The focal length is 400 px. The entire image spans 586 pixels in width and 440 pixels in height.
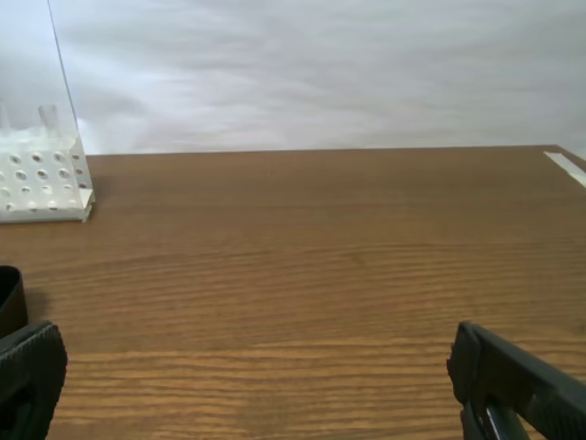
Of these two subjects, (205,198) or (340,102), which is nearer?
(205,198)

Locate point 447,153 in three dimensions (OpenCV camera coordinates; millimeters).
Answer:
(243, -106, 657)

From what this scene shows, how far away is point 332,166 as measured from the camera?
0.591m

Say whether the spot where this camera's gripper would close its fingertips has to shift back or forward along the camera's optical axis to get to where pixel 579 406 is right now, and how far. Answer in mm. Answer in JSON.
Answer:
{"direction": "back", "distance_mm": 31}

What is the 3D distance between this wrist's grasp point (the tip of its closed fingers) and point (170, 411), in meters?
0.197

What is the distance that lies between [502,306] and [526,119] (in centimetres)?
43.6

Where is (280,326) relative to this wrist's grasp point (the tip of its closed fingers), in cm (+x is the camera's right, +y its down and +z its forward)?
(-0.3, 5.7, 22.7)

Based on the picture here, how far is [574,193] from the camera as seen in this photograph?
0.561 m

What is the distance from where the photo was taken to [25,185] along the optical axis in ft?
1.330

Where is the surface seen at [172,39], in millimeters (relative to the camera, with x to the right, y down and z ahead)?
(-162, -241, 522)

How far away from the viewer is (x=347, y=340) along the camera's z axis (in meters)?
0.318

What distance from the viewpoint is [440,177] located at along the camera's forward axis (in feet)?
1.910

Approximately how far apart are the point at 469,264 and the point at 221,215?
269 mm

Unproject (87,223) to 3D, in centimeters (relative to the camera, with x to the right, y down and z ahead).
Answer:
(-23.3, 0.3, 43.1)

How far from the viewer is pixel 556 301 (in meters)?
0.376

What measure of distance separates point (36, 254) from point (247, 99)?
0.351 metres

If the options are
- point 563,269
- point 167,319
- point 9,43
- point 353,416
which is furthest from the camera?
point 9,43

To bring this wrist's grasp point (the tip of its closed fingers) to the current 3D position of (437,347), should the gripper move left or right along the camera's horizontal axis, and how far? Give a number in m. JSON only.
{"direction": "right", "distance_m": 0.120}

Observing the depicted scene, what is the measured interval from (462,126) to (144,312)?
0.569 meters

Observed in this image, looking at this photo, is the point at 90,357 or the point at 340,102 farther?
the point at 340,102

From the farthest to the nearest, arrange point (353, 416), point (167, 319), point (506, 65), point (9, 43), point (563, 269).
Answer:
point (506, 65)
point (9, 43)
point (563, 269)
point (167, 319)
point (353, 416)

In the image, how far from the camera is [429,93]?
2.047ft

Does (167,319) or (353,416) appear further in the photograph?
(167,319)

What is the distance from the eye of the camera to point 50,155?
393mm

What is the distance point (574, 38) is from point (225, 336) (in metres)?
0.653

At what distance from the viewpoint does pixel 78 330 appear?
302 millimetres

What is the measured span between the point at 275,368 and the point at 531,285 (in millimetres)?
263
